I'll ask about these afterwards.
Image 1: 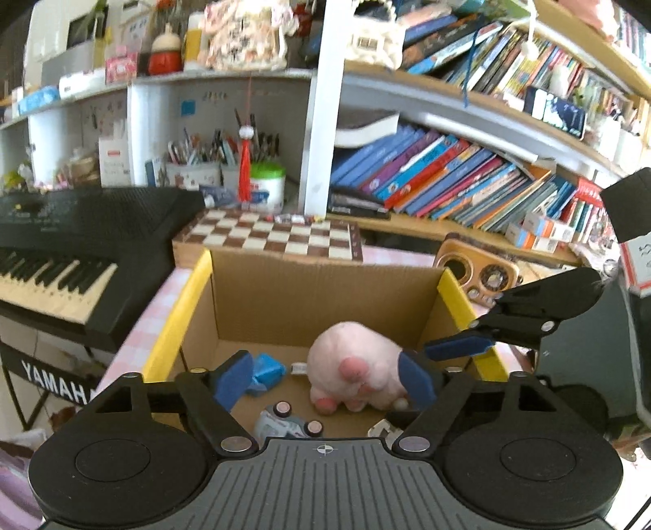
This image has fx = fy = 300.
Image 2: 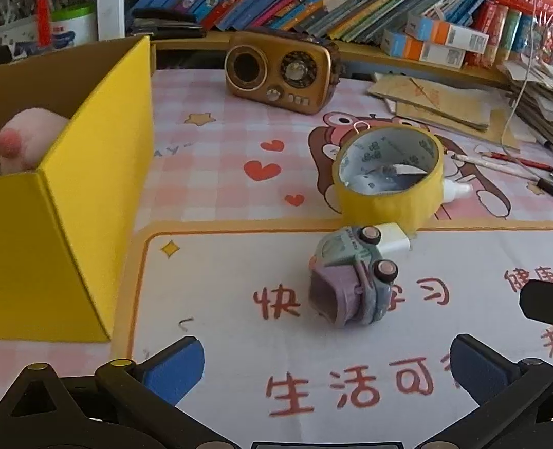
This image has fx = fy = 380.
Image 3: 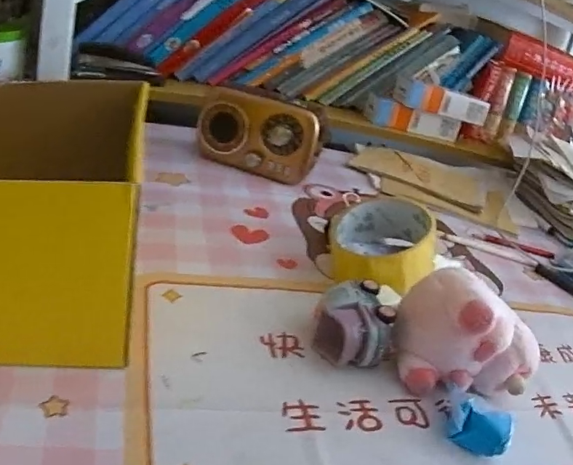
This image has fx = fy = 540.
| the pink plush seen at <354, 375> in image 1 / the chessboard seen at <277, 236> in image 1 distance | 28 cm. |
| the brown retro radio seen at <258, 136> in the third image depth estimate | 59 cm. |
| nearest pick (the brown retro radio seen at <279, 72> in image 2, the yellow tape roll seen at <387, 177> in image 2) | The yellow tape roll. |
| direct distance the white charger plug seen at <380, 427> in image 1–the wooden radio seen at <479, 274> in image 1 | 31 cm. |
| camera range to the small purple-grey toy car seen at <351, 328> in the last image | 33 cm. |
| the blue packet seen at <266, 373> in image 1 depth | 27 cm. |
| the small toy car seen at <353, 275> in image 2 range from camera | 21 cm. |
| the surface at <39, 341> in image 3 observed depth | 28 cm. |
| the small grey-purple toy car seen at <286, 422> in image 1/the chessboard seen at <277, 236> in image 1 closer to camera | The small grey-purple toy car. |
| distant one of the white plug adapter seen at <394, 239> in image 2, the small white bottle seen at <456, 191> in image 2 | The small white bottle. |
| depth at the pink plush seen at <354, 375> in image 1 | 23 cm. |
